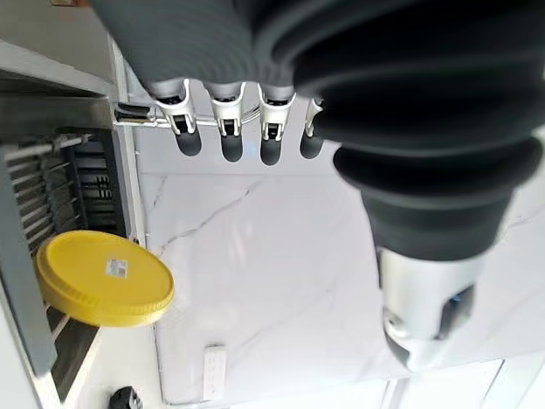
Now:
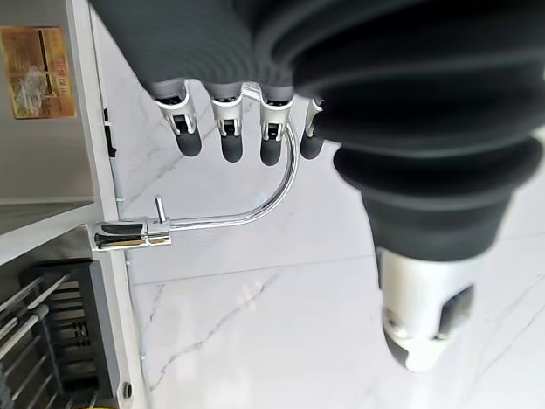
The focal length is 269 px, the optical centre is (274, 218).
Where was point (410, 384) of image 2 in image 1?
[365, 289]
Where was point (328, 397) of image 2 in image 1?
[296, 290]
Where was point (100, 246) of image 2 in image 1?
[118, 120]
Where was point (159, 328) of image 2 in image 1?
[161, 213]
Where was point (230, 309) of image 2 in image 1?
[220, 206]
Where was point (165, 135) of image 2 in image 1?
hidden
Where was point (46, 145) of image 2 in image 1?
[76, 30]
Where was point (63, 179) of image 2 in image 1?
[88, 61]
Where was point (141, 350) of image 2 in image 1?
[146, 229]
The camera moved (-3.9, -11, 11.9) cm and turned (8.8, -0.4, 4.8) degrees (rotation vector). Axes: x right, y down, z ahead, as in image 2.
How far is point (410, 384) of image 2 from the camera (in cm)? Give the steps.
In image 1: (365, 289)
Lens distortion: small
With the camera's turn undone = (365, 289) rotated by (-8.8, 0.4, -4.8) degrees = (380, 327)
Disparity in y = 327 - 384 = -57 px
Pixels from centre = 327 - 218 = 109 px
Depth = (focal length * move down - pixels from centre * move ahead) / disparity = (269 * (-11) - 109 * 11.9) / (-57) = (-2959 - 1297.1) / (-57) = -4256.1 / (-57) = 74.7 cm
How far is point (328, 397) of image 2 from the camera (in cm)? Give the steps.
In image 1: (296, 290)
Lens distortion: small
With the camera's turn undone = (296, 290) rotated by (-8.8, 0.4, -4.8) degrees = (307, 334)
Disparity in y = 334 - 397 = -63 px
Pixels from centre = 334 - 218 = 116 px
Depth = (focal length * move down - pixels from centre * move ahead) / disparity = (269 * (-11) - 116 * 11.9) / (-63) = (-2959 - 1380.4) / (-63) = -4339.4 / (-63) = 68.9 cm
